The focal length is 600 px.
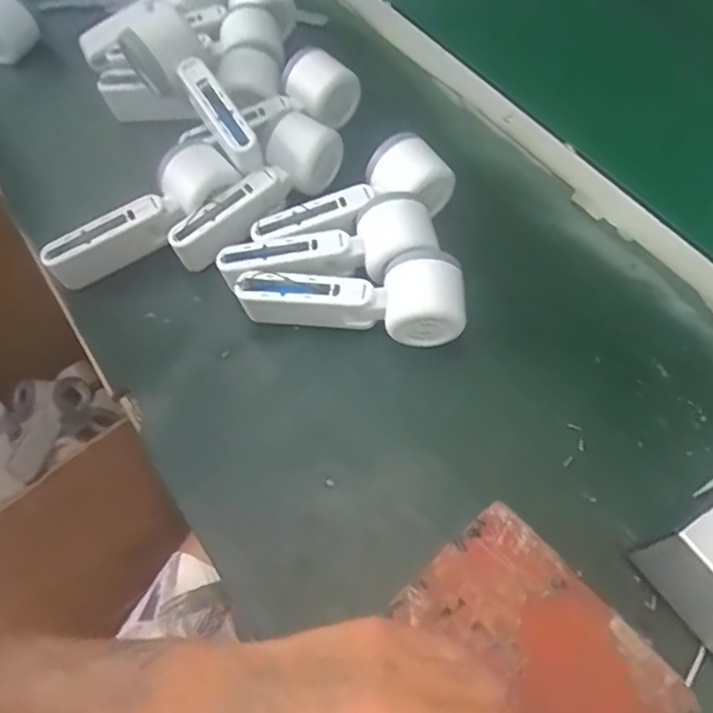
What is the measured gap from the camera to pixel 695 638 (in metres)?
0.357

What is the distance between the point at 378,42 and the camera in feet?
1.967

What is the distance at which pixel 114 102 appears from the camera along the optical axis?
55.6cm

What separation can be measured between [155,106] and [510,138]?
0.343 meters

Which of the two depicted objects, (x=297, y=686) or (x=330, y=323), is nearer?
(x=297, y=686)

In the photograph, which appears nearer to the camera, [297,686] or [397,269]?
[297,686]

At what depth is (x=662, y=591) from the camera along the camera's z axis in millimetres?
368

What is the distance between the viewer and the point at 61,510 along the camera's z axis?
56.3 cm

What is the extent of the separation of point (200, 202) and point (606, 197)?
336mm

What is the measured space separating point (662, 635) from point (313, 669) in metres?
0.231

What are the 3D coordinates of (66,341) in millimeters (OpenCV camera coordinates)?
(-428, -22, 881)

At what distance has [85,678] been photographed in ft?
0.916

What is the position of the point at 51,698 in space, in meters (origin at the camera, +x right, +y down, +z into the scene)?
(-0.140, 0.157, 0.273)

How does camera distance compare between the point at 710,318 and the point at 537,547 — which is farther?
the point at 710,318

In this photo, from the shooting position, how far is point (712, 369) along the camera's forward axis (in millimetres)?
435

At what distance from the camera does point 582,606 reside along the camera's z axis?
33.2cm

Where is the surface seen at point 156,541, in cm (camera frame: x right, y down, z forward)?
(-21.2, 19.6, 63.3)

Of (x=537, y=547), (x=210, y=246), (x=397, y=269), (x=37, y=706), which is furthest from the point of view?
(x=210, y=246)

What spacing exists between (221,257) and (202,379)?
0.316ft

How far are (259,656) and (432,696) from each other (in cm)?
8.1

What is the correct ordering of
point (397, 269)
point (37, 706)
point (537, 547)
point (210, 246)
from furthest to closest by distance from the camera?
point (210, 246), point (397, 269), point (537, 547), point (37, 706)

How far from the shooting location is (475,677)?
26.2cm

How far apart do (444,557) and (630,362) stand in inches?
8.32
